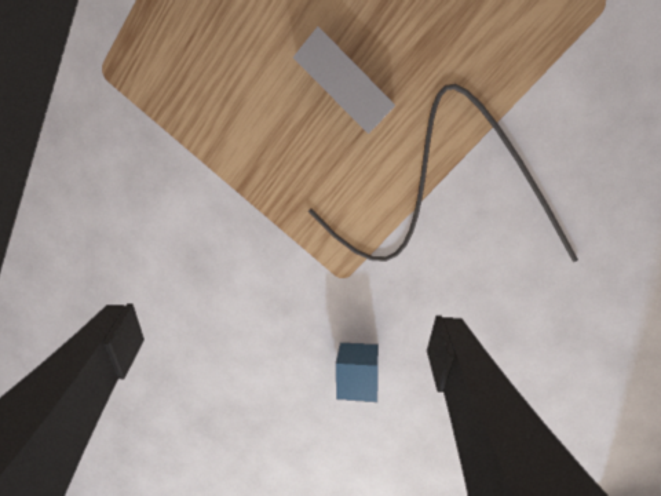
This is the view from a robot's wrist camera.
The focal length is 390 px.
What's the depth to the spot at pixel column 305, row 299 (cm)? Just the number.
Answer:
42.4
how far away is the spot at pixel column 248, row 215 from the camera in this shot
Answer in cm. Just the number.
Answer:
40.6
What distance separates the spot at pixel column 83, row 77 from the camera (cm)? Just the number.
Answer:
38.9
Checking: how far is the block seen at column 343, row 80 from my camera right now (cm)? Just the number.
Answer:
33.8
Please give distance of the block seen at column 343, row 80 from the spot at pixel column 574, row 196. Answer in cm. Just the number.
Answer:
22.9
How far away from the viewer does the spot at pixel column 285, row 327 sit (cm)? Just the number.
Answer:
43.6
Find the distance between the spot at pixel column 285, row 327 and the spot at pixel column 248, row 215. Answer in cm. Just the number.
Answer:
13.0
